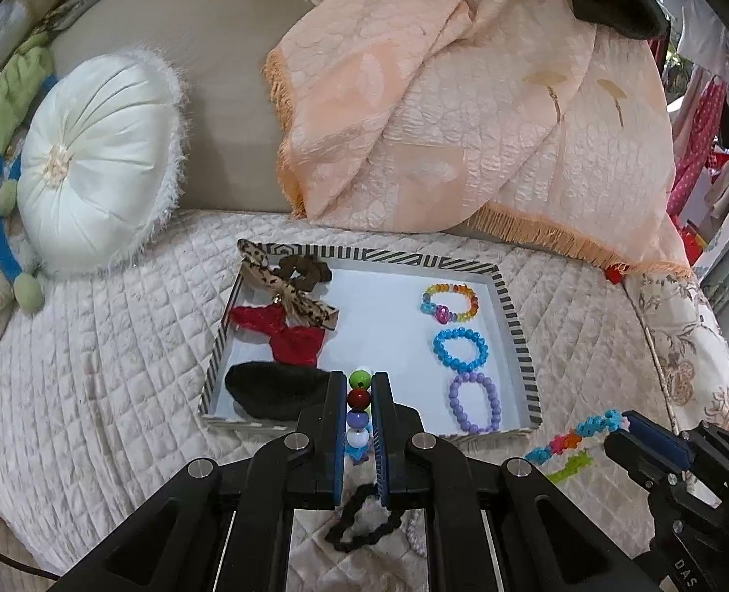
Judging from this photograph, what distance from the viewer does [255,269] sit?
1.114 ft

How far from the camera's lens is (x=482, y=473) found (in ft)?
0.221

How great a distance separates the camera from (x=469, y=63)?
1.157 feet

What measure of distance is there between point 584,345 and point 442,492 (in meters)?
0.438

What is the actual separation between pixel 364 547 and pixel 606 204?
61.5 cm

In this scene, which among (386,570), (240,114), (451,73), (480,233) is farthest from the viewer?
(480,233)

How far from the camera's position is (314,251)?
0.387m

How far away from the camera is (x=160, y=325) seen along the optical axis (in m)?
0.323

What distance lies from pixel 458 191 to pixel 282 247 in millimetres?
257

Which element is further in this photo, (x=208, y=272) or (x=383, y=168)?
(x=383, y=168)

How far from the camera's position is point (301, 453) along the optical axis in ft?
0.235

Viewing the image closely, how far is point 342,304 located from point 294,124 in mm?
250

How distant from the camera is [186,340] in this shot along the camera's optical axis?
32.1 cm

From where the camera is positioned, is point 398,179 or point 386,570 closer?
point 386,570

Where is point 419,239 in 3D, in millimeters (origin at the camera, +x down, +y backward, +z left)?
(-89, -477, -86)

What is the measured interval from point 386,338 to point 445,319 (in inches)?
3.11

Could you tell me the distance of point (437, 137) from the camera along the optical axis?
0.386 metres

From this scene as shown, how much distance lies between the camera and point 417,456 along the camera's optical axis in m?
0.071

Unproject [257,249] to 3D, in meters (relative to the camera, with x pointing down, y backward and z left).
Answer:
(-0.051, -0.326, 0.118)

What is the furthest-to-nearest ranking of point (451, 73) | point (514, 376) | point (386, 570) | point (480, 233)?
point (480, 233) > point (451, 73) > point (514, 376) > point (386, 570)

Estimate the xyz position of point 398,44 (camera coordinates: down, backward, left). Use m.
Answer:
(-0.340, -0.317, -0.048)

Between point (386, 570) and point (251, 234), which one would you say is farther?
point (251, 234)

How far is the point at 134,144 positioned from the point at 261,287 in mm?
279
